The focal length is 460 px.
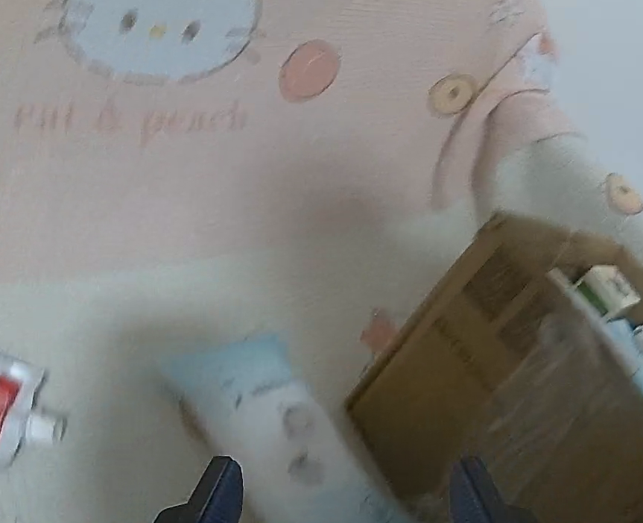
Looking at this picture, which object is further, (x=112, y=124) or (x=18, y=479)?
(x=112, y=124)

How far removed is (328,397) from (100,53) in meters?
0.340

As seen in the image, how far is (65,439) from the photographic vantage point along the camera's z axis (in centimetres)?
22.7

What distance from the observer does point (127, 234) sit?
0.359m

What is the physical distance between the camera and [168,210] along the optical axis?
39.0cm

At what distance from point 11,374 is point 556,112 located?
2.016ft

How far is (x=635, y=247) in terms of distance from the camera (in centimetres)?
41.5

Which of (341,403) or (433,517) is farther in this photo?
(341,403)

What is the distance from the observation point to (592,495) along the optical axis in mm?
184

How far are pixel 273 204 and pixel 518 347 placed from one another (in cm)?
30.1

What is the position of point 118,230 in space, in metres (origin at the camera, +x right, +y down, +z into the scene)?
(-0.168, -0.031, 0.356)

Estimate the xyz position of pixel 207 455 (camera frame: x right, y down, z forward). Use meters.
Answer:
(-0.074, 0.119, 0.264)

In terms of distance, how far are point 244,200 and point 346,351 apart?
17.5 centimetres

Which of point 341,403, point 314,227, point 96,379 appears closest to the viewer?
point 96,379

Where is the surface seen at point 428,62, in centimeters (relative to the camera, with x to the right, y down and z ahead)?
(12.6, -25.2, 52.4)

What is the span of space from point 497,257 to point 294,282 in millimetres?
223

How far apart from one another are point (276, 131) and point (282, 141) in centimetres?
1.3

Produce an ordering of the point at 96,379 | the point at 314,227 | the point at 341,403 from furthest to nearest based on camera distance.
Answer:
the point at 314,227 > the point at 341,403 > the point at 96,379

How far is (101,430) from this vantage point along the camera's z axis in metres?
0.243

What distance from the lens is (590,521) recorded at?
183mm

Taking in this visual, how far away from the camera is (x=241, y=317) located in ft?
1.194

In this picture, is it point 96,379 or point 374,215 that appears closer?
point 96,379

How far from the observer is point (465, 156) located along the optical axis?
0.576 meters
